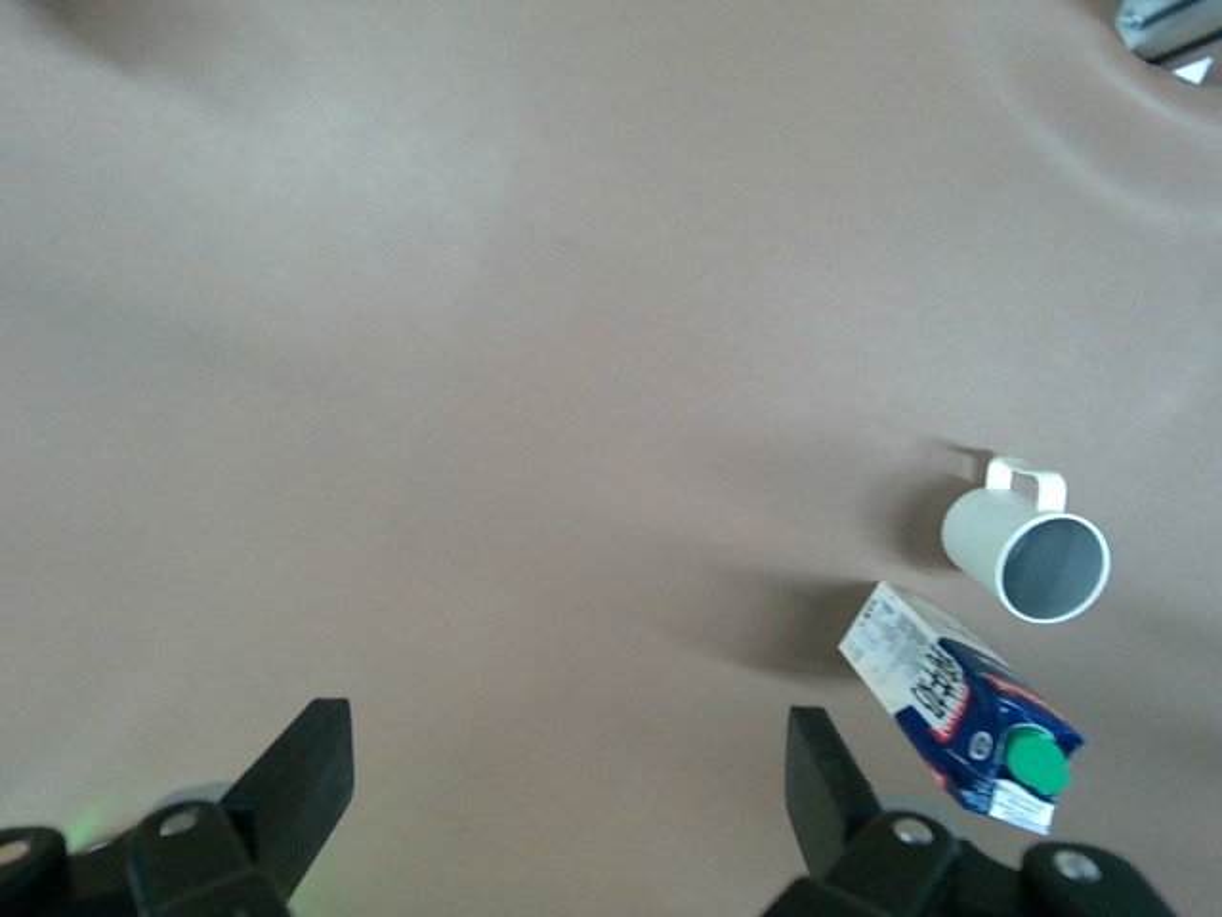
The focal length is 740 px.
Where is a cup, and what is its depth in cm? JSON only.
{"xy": [1037, 554], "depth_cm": 59.9}
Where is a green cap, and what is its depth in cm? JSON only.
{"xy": [1037, 763], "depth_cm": 43.4}
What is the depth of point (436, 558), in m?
0.617
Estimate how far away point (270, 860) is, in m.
0.119
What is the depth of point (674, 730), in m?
0.657
